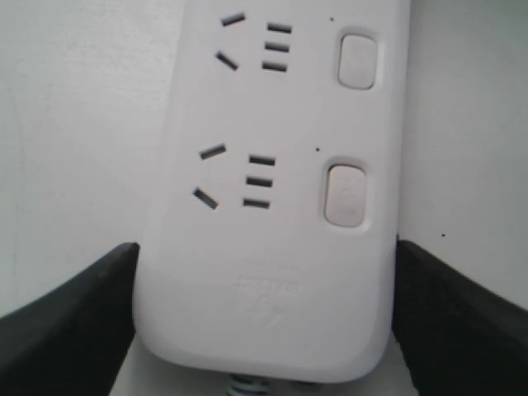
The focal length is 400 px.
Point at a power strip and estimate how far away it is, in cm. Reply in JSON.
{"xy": [265, 278], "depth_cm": 10.4}
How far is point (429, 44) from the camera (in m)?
0.156
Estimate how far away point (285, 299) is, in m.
0.103
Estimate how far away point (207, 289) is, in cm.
10.3
